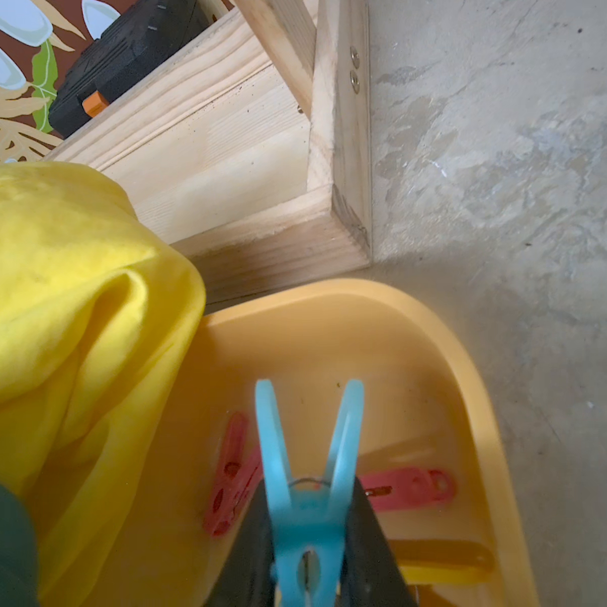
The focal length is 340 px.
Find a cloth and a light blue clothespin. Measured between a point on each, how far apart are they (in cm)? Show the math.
Cloth: at (11, 310), depth ≈ 10.5 cm
Light blue clothespin: at (308, 513), depth ≈ 7.6 cm
Gap in the image plane ≈ 10.1 cm
Depth gap = 10.5 - 7.6 = 2.9 cm
Distance = √(gap in the image plane² + depth gap²) = √(10.1² + 2.9²) = 10.5 cm
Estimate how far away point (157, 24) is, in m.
0.375
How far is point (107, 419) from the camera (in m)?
0.123
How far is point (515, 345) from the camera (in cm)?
14.3
